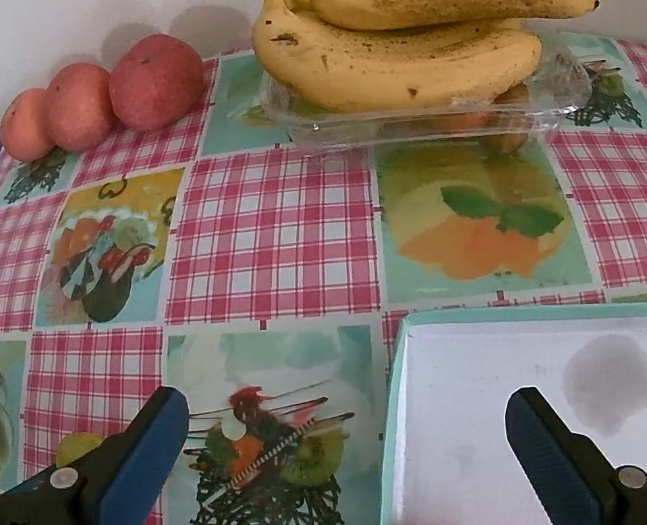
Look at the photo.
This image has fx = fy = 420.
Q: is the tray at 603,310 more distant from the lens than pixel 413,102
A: No.
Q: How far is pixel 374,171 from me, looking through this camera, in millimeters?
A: 255
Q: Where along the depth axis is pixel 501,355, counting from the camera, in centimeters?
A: 18.7
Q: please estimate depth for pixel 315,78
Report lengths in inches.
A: 7.9
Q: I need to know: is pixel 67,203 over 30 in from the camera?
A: No.
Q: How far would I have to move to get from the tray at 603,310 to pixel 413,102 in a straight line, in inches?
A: 5.6
